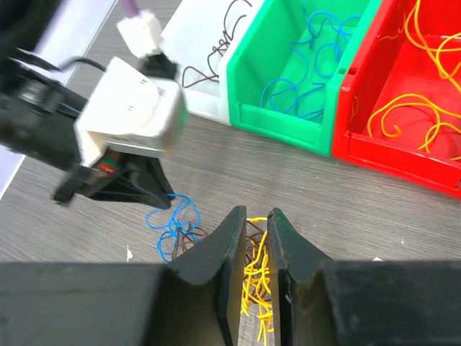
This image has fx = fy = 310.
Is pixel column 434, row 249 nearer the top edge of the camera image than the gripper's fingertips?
No.
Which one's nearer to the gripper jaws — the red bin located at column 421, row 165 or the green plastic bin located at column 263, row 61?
The red bin.
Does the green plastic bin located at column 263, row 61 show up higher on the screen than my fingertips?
Yes.
